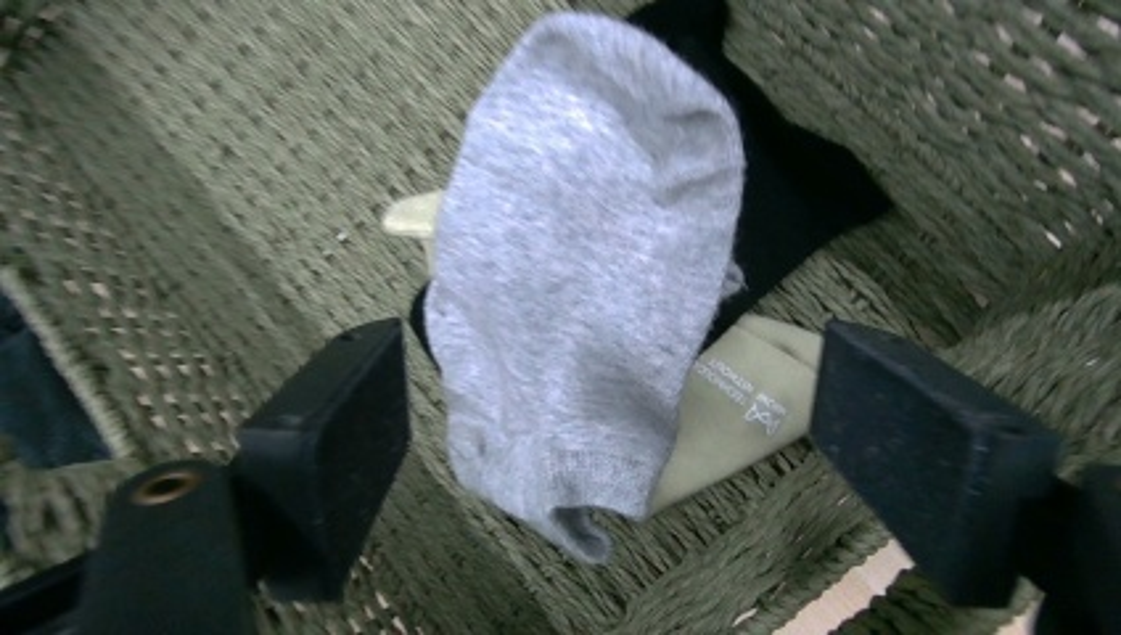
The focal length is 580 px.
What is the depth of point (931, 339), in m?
0.191
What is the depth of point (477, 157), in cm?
14.4
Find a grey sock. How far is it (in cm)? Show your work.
Location: (585, 231)
Opposite edges: (437, 242), (706, 322)
Apparent size = sqrt((706 - 437)^2 + (322 - 242)^2) = 281 px
Physical size: about 7.2 cm
Distance = focal length * physical size / apparent size = 580 * 7.2 / 281 = 14.9 cm
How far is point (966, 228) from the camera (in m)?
0.190
